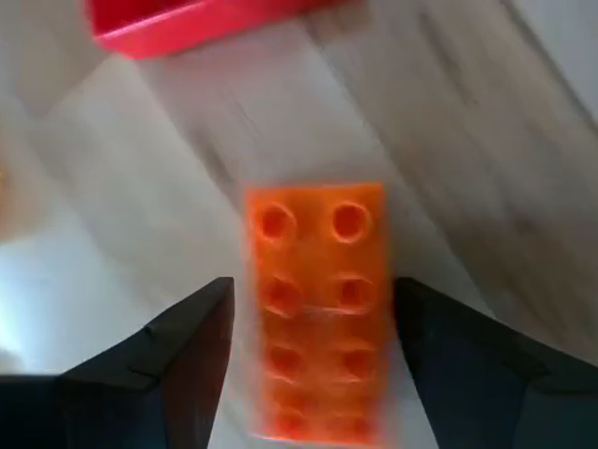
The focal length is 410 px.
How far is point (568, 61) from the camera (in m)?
0.091
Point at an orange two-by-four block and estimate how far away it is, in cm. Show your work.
Pixel: (317, 228)
Edges: (260, 320), (389, 312)
Size in pixels = √((389 - 260)² + (320 - 312)²) = 129 px
Physical size ≈ 3.1 cm
Depth = focal length · physical size / size in pixels = 410 · 3.1 / 129 = 9.9 cm
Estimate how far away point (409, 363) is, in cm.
9.8
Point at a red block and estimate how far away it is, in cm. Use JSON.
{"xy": [142, 29], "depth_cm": 9.1}
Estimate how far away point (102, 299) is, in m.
0.125
